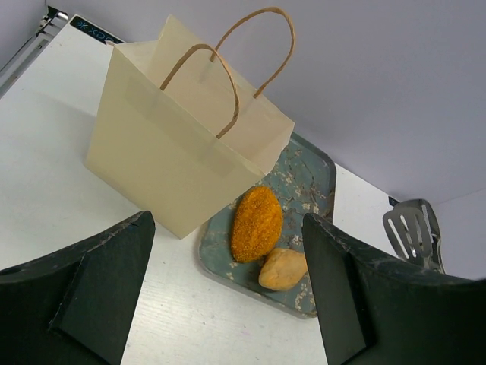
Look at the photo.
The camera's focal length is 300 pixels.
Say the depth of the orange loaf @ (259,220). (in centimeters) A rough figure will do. Somewhere near 57 cm.
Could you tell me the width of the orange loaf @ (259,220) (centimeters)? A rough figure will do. Something like 9 cm.
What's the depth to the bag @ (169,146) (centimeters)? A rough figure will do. 37 cm or so.
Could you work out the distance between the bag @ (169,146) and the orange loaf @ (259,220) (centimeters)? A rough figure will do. 27 cm or so.
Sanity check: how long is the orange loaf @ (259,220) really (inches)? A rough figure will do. It measures roughly 6 in.
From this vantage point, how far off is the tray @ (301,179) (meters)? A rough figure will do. 0.76 m from the camera.
